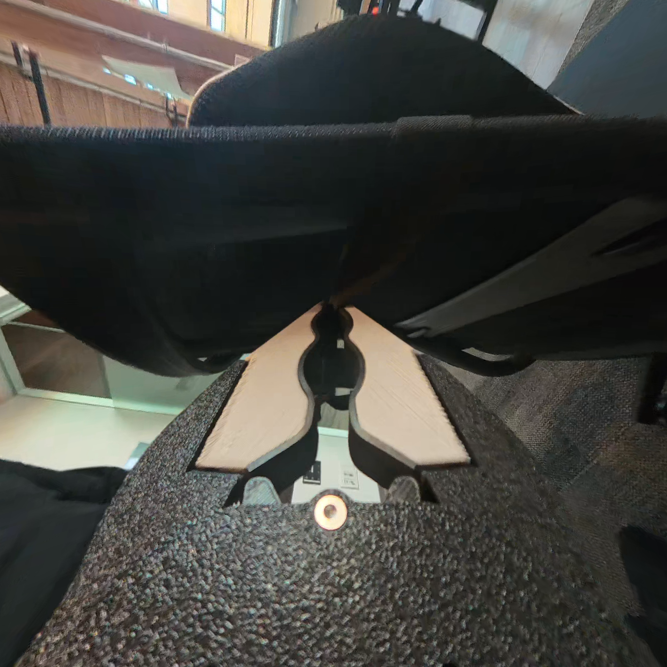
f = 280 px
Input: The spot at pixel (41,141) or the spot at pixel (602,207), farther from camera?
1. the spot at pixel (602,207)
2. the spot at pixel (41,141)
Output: 1. the spot at pixel (602,207)
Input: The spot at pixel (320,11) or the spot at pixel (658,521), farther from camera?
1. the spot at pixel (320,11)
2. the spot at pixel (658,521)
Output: 1. the spot at pixel (320,11)
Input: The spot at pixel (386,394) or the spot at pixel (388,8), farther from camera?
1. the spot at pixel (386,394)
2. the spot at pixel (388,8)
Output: 2. the spot at pixel (388,8)
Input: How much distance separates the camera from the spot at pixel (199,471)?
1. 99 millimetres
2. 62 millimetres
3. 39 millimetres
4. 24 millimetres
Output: 2. 62 millimetres
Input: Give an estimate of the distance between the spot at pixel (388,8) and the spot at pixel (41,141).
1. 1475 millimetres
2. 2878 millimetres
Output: 2. 2878 millimetres
